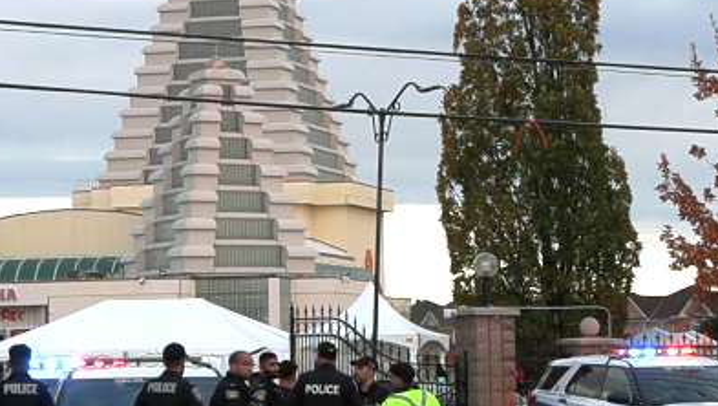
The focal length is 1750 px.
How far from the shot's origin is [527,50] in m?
42.8

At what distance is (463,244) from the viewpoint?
4354cm

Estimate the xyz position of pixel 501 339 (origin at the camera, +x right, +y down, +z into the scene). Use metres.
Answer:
(1.96, 1.87, 23.91)

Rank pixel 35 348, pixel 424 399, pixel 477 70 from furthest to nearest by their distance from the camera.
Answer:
pixel 477 70
pixel 35 348
pixel 424 399

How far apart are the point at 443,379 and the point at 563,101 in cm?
1828

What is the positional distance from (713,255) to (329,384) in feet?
79.4

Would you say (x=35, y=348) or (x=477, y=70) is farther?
(x=477, y=70)

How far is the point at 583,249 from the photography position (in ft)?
142

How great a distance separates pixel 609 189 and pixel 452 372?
19.6 metres

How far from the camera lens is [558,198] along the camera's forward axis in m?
43.2

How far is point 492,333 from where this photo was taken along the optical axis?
23.8 metres

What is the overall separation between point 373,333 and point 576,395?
37.9ft

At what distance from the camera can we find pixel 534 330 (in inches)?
1712

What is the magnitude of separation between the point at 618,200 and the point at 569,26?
14.9 feet

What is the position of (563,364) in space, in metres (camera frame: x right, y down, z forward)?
(2.82, 2.23, 23.98)

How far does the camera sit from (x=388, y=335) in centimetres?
4019

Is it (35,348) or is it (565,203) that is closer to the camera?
(35,348)

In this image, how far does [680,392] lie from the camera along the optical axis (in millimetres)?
21714

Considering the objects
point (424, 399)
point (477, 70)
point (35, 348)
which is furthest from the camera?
point (477, 70)

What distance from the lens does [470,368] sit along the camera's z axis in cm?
2390

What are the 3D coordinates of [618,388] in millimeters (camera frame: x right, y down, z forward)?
(3287, 2349, 21983)

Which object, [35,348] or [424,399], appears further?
[35,348]

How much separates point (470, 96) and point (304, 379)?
28210 mm
